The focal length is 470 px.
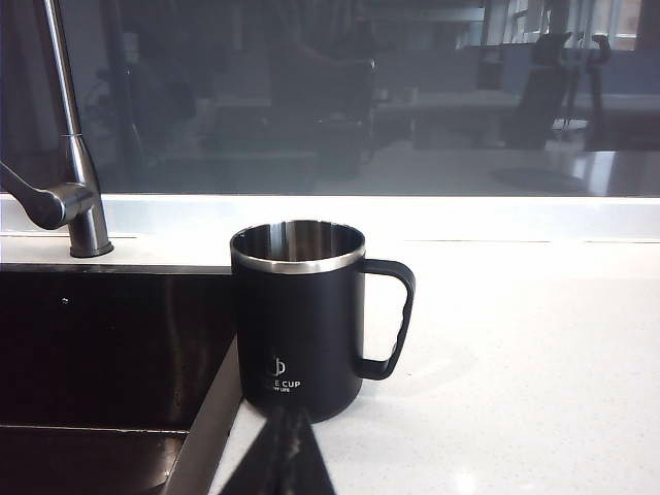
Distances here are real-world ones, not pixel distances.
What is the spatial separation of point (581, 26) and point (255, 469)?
0.639m

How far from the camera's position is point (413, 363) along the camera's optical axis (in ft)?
1.172

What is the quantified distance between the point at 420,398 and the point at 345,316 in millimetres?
88

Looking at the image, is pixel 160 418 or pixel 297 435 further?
pixel 160 418

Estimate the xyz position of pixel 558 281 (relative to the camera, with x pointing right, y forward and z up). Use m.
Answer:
(0.239, 0.507, -0.038)

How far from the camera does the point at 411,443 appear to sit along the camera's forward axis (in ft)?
0.918

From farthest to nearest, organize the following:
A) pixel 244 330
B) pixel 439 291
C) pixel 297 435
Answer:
1. pixel 439 291
2. pixel 244 330
3. pixel 297 435

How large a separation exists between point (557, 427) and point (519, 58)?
1.465 feet

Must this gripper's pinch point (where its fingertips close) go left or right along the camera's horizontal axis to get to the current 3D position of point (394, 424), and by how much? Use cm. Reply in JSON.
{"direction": "right", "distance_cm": 4.6}

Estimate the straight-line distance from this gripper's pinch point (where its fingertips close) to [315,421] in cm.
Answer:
21.2

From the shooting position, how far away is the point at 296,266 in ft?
0.852

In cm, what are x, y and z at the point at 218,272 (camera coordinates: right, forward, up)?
(-12.5, 49.8, -2.8)

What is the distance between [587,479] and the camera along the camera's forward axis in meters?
0.257

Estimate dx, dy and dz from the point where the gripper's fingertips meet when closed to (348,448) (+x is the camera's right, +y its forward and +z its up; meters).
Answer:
(0.016, 0.181, -0.082)

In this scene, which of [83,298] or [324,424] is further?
[83,298]

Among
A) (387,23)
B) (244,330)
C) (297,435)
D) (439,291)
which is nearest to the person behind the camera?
(297,435)

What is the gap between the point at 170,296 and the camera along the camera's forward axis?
0.496 m

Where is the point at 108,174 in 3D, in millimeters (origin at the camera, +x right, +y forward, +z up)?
(-305, 632, 96)

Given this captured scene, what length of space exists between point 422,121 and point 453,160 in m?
0.066

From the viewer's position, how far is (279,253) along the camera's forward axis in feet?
1.073

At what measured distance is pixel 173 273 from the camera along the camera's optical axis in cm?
49.4

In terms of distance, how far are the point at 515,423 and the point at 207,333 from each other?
323 millimetres

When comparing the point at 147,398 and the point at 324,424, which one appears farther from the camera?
the point at 147,398

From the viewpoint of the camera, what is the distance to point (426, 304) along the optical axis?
1.473 feet

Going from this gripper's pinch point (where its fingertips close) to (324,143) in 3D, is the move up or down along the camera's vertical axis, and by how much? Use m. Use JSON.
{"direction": "up", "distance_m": 0.171}

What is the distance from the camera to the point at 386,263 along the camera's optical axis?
0.930 feet

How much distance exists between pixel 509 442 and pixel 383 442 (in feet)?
0.250
